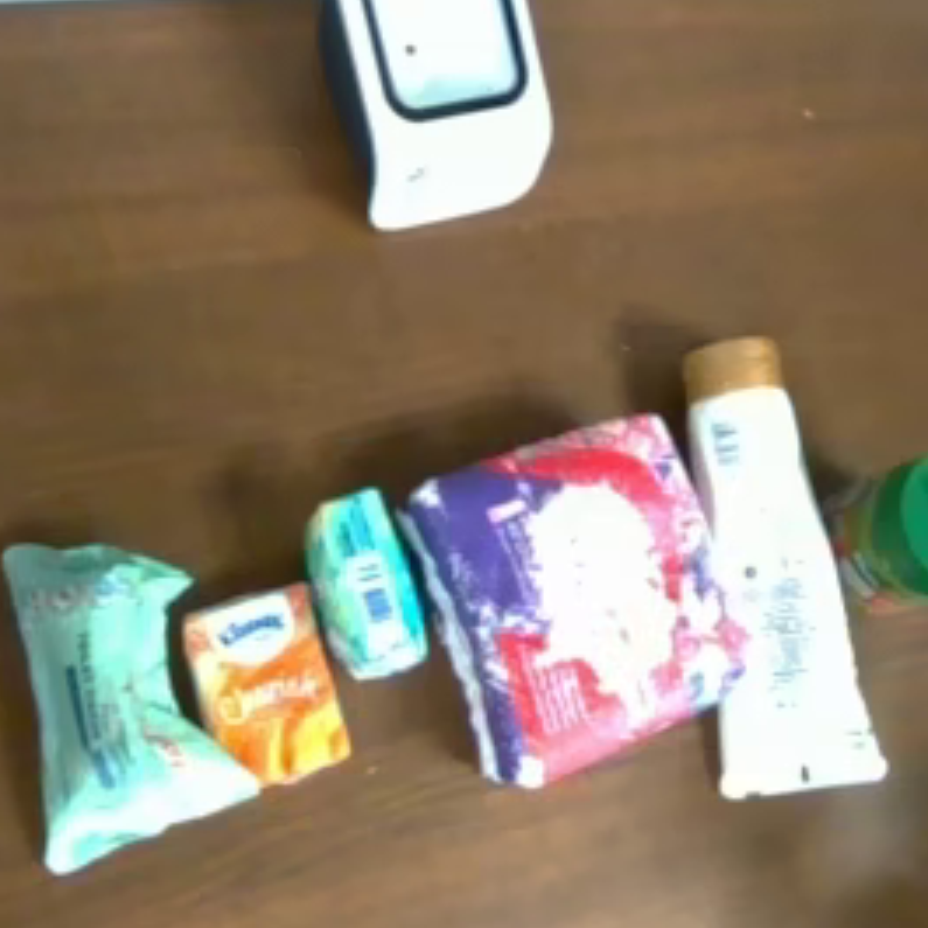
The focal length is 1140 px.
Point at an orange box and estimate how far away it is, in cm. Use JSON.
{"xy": [250, 639], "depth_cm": 47.2}
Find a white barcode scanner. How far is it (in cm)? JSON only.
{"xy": [421, 29], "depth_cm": 51.1}
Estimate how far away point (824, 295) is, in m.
0.63
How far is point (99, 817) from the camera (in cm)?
43.5
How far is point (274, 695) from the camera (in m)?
0.47
